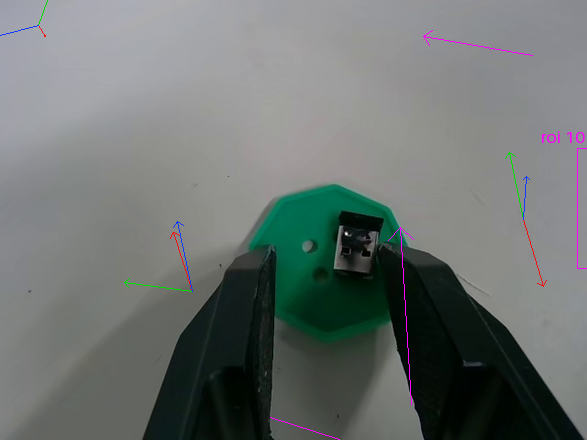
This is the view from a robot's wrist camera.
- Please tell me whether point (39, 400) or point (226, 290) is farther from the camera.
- It's point (39, 400).
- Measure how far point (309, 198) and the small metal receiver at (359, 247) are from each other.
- I'd say 24mm.
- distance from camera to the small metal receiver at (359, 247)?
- About 104mm.
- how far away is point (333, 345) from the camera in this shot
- I'd say 100mm.
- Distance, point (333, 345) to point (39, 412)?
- It comes to 80mm.
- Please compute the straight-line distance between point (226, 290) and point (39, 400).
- It's about 70mm.
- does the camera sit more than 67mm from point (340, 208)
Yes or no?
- Yes.
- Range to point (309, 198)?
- About 118mm from the camera.
